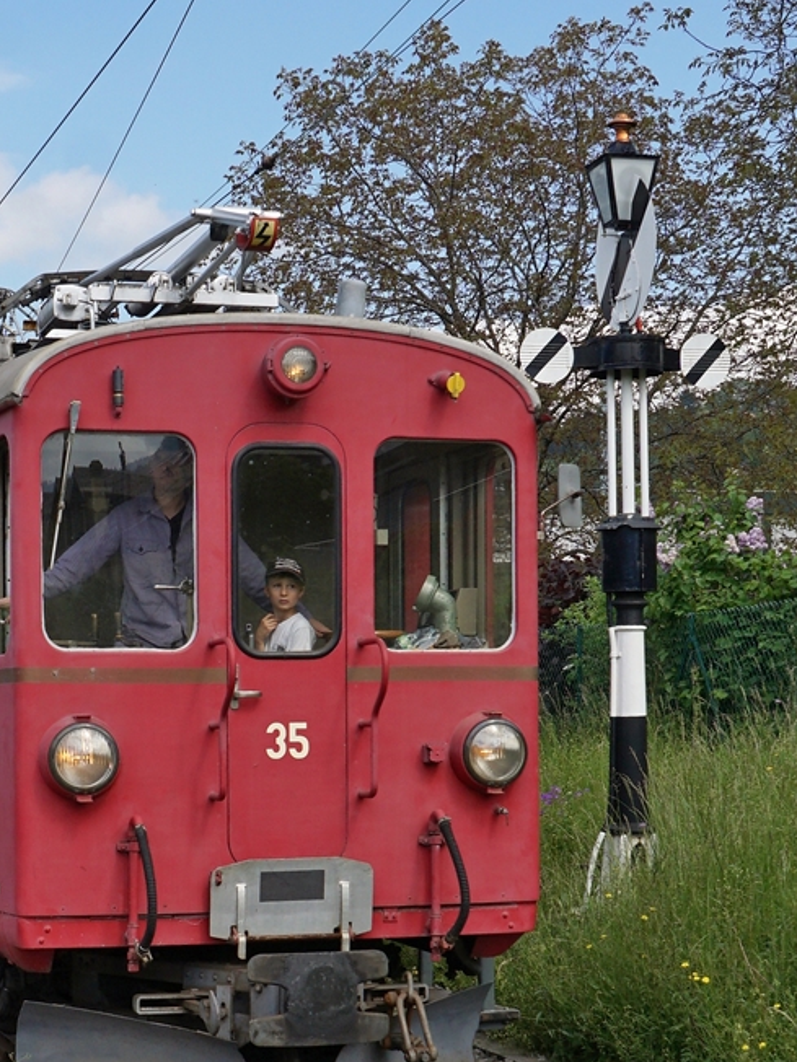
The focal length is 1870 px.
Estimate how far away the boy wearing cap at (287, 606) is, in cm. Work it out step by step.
Edges: (293, 558), (274, 654)
True size ≈ 37.3 cm
Size in the image = √((293 - 274)² + (654 - 558)²) = 98 px
Depth = focal length · true size / size in the image = 1870 · 37.3 / 98 = 711.7 cm
